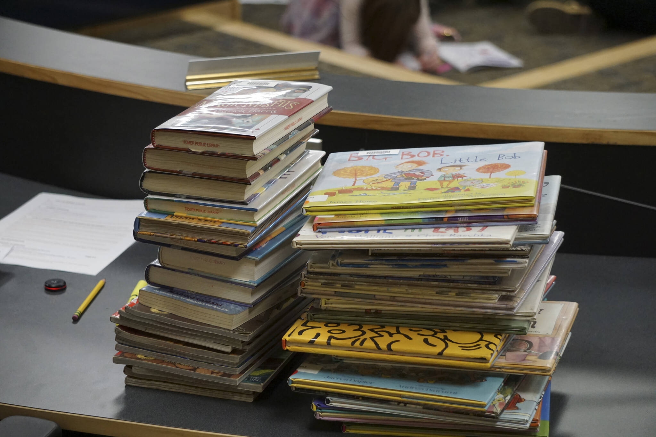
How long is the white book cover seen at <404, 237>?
Approx. 0.25 metres.
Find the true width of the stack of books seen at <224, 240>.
Approx. 0.21 metres.
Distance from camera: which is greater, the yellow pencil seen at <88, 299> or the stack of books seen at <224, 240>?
The yellow pencil.
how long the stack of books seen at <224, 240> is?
Approx. 0.39 metres.
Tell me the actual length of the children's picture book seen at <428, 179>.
Approx. 0.27 metres.
